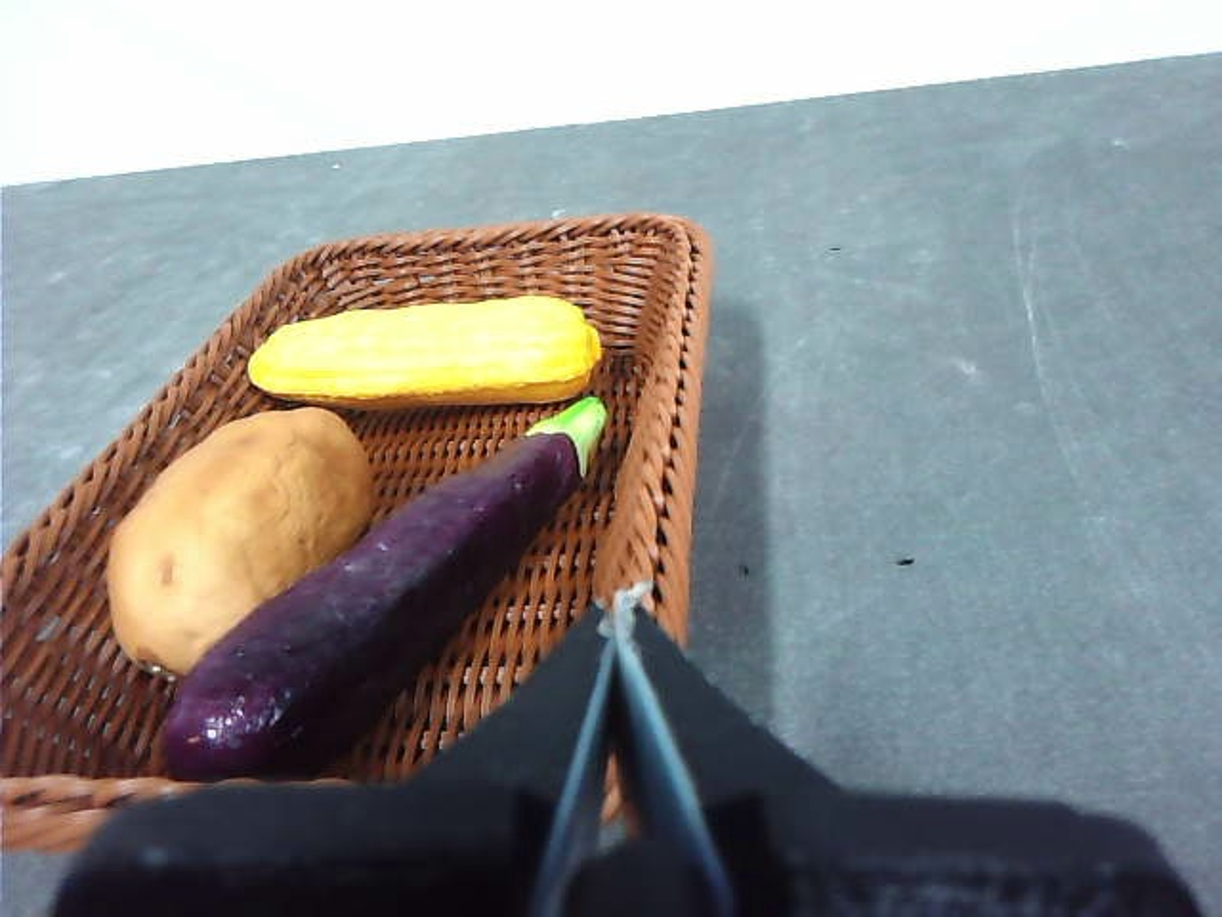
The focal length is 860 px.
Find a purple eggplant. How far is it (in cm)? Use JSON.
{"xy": [287, 692], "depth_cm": 20.4}
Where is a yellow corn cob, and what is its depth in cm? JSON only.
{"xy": [524, 348], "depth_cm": 32.8}
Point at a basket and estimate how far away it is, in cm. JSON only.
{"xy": [83, 711], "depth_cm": 23.7}
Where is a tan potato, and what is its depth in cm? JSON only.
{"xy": [270, 497], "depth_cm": 24.6}
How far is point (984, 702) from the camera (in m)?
0.238
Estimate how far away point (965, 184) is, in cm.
50.7
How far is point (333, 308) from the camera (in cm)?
38.9
